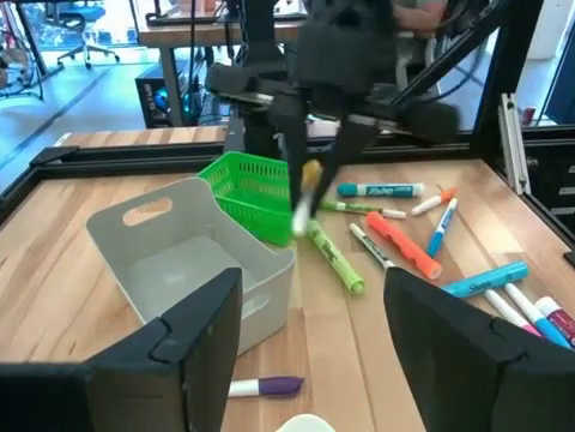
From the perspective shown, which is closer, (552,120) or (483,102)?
(483,102)

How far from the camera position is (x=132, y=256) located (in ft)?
1.473

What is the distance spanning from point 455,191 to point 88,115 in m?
3.429

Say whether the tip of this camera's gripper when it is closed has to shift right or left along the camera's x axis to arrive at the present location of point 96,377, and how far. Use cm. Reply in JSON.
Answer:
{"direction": "left", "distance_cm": 2.6}

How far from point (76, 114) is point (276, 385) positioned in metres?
3.637

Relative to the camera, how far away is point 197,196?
465 mm

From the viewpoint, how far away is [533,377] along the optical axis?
2.14 inches

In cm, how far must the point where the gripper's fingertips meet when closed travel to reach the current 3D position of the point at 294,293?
30.4

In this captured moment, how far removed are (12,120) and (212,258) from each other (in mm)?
3678

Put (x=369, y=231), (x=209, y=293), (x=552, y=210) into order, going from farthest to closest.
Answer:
1. (x=552, y=210)
2. (x=369, y=231)
3. (x=209, y=293)

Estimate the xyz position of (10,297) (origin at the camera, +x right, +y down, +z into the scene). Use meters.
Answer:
(-0.303, 0.088, 0.413)

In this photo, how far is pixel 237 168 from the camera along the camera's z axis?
22.17 inches

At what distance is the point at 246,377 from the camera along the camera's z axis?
32.9 centimetres

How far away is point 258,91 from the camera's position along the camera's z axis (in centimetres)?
29.5

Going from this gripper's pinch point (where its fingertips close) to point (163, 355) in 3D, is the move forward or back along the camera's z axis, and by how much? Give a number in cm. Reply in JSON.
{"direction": "back", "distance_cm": 5.0}

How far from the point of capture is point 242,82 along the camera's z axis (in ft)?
0.935

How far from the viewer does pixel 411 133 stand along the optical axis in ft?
0.916

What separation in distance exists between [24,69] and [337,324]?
4.525 meters

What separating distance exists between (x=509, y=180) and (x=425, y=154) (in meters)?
0.130

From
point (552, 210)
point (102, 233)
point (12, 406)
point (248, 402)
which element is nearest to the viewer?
point (12, 406)

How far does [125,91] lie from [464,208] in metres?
3.904

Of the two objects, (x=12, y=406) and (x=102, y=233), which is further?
(x=102, y=233)

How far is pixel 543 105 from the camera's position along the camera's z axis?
9.035 ft

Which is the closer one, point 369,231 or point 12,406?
point 12,406

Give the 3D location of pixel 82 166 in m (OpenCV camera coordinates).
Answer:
(-0.337, -0.081, 0.627)

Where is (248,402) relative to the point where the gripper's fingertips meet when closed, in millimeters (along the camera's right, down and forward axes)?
(-40, 130, 201)

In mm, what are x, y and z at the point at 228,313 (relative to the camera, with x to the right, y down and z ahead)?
(-13, 22, 86)
